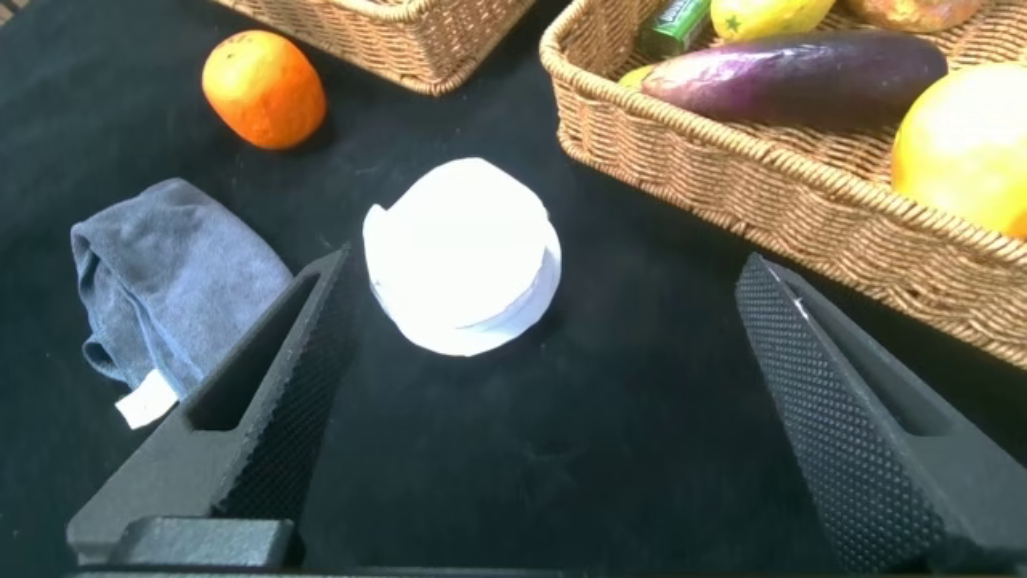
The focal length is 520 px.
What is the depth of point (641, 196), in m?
0.297
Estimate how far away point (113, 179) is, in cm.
41.9
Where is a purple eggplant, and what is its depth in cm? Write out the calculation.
Location: (843, 79)
Endpoints: (794, 36), (794, 124)
Apparent size = 124 − 36 = 88 px
True size ≈ 4.2 cm
Depth = focal length × true size / apparent size = 520 × 4.2 / 88 = 24.8 cm
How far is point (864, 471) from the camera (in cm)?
7.3
